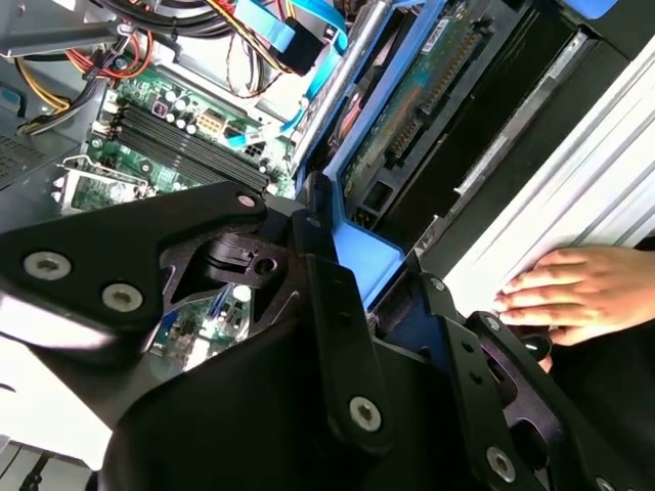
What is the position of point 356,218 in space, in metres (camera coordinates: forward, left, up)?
(0.147, -0.011, 0.009)

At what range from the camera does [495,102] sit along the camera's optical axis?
0.409 feet

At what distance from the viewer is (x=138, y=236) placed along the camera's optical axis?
0.080 m

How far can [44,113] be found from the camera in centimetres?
33.8

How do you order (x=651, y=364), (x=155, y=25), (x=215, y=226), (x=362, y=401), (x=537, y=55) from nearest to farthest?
(x=362, y=401) < (x=215, y=226) < (x=537, y=55) < (x=155, y=25) < (x=651, y=364)

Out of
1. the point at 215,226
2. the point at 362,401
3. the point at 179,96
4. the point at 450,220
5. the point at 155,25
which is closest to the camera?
the point at 362,401

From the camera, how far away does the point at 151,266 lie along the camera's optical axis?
0.246 feet

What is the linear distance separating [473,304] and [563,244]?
0.112 m

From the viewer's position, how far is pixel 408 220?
144 millimetres

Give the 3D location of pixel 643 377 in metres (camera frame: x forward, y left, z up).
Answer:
(0.471, -0.372, -0.158)

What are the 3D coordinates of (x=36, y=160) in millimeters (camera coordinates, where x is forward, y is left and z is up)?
(308, 223, 64)

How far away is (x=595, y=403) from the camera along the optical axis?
0.502 metres

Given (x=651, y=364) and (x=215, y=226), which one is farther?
(x=651, y=364)

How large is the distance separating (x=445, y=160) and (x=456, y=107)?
17mm

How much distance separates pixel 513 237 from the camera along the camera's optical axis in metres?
0.416

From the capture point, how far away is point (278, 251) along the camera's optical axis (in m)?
0.111

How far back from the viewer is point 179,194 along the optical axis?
98mm

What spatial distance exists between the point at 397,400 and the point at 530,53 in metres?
0.105

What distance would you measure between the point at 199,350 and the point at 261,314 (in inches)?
14.48

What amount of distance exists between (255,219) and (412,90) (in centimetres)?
6.9

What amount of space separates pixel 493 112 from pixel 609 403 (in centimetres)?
52.6

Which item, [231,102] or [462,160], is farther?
[231,102]

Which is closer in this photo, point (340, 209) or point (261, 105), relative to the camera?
point (340, 209)
